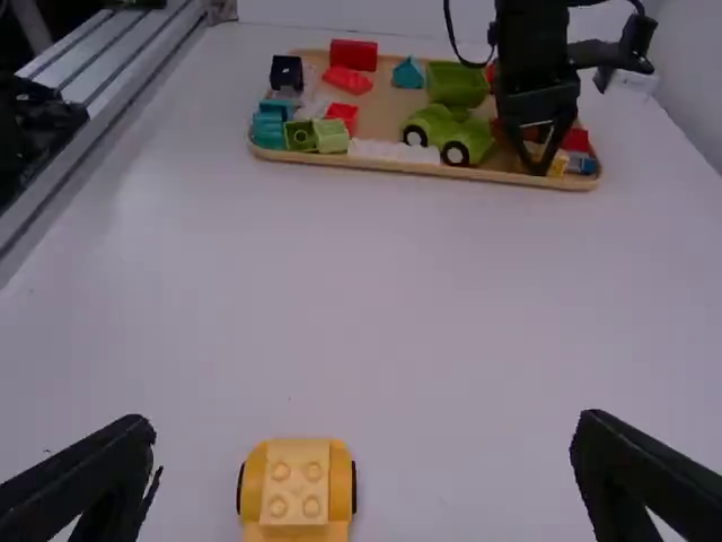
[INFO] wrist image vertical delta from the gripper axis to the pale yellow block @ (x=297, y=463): Down by 4 inches.
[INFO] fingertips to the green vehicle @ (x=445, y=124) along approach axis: 17 inches.
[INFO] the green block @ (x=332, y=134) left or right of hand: Left.
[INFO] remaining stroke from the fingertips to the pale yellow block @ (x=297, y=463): 3 inches.
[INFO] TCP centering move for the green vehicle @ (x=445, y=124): Right by 3 inches; up by 0 inches.
